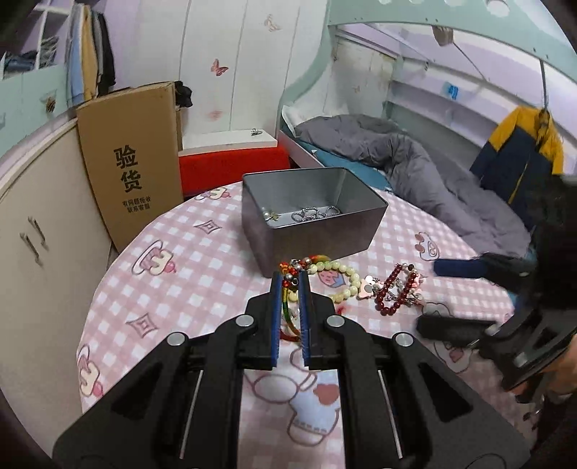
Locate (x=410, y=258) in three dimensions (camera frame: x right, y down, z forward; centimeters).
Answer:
(16.3, 4.7, 26.8)

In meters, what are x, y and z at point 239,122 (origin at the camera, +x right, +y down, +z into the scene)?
(-0.382, -0.763, 1.538)

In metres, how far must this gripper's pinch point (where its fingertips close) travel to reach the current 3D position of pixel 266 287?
0.09

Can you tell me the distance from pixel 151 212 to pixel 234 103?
989 mm

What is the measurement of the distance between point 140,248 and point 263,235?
0.502 ft

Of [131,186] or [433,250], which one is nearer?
[433,250]

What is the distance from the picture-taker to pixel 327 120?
1495mm

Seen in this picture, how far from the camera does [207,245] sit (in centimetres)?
23.9

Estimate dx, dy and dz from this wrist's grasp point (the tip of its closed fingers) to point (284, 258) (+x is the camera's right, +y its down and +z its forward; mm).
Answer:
(-5, -2, 76)

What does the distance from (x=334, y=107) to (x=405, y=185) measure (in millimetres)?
1204

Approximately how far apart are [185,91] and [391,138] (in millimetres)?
1214

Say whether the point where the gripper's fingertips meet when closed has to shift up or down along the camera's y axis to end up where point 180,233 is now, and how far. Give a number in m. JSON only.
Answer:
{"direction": "up", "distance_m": 0.023}

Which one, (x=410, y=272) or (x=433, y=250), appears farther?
(x=433, y=250)

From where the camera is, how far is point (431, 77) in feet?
4.53

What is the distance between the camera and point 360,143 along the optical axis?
1230 mm

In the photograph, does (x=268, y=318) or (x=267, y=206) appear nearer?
(x=268, y=318)

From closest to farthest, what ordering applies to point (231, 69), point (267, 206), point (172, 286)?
point (172, 286), point (267, 206), point (231, 69)

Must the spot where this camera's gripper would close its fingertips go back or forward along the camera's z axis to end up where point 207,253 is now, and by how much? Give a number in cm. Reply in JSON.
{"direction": "forward", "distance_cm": 10.0}

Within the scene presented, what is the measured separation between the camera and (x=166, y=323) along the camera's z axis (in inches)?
6.29

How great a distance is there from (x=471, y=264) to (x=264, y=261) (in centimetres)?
19.9

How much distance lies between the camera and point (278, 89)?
1.49 metres

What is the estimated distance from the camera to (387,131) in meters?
1.47

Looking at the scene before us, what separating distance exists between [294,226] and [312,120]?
1475 mm

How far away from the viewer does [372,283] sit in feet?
0.74

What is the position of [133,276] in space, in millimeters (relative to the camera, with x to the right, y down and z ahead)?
(-164, 56, 187)

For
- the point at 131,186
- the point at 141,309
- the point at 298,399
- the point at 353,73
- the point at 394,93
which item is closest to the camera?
the point at 298,399

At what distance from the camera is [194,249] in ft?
0.76
